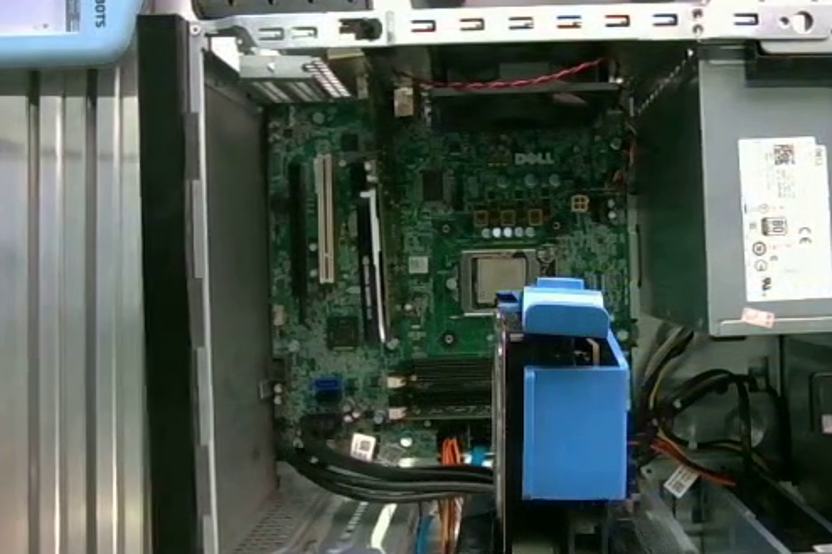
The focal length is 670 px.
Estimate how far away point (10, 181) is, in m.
0.46
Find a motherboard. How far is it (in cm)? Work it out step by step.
Position in the image: (406, 218)
Edge pixels: (272, 282), (629, 270)
Apparent size = √((629 - 272)² + (282 - 270)²) = 357 px
True size ≈ 24.1 cm
Depth = focal length × true size / apparent size = 670 × 24.1 / 357 = 45.2 cm
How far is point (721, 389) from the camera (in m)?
0.46
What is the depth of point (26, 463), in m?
0.46
